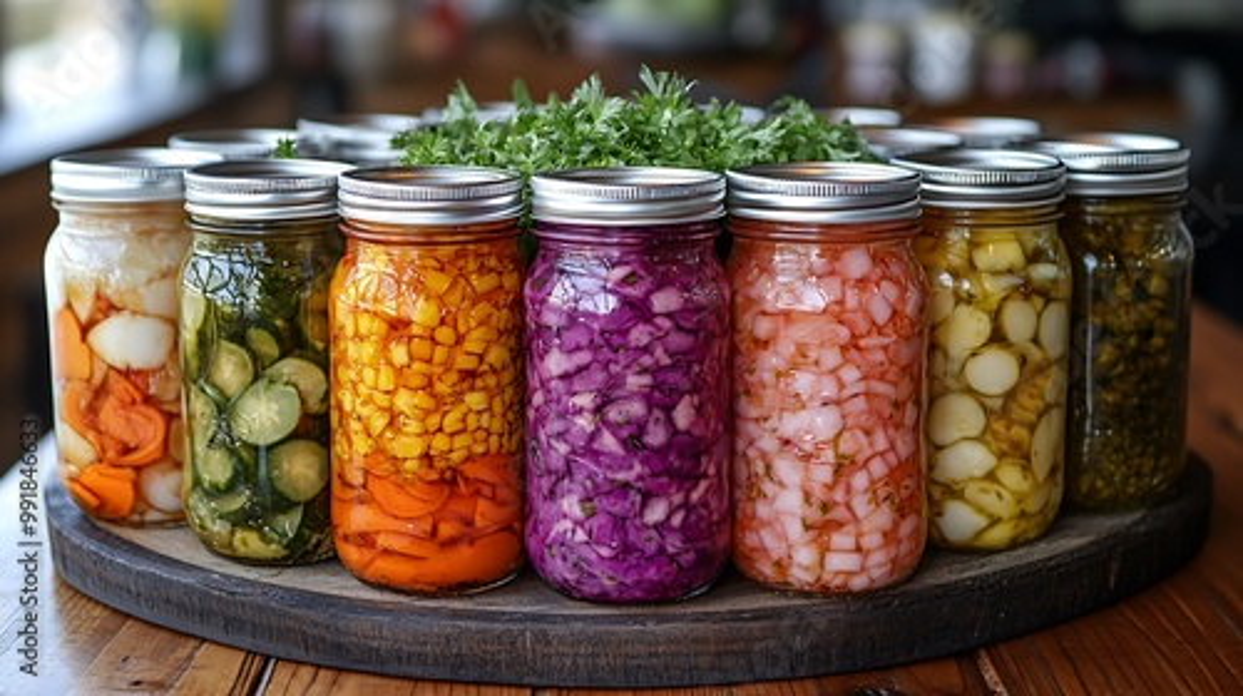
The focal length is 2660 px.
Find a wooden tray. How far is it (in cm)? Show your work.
Pixel: (635, 635)
Endpoints: (88, 595), (1192, 555)
Apparent size = √((1192 - 88)² + (595 - 555)²) = 1105 px
True size ≈ 51.1 cm
Depth = focal length · true size / apparent size = 2660 · 51.1 / 1105 = 123.0 cm
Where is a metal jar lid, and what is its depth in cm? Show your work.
Pixel: (627, 195)
Endpoints: (533, 197), (724, 195)
Apparent size = √((724 - 533)² + (197 - 195)²) = 191 px
True size ≈ 8.6 cm
Depth = focal length · true size / apparent size = 2660 · 8.6 / 191 = 119.8 cm
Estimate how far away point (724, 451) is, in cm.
123.0
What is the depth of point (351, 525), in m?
1.24
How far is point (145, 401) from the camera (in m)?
1.33
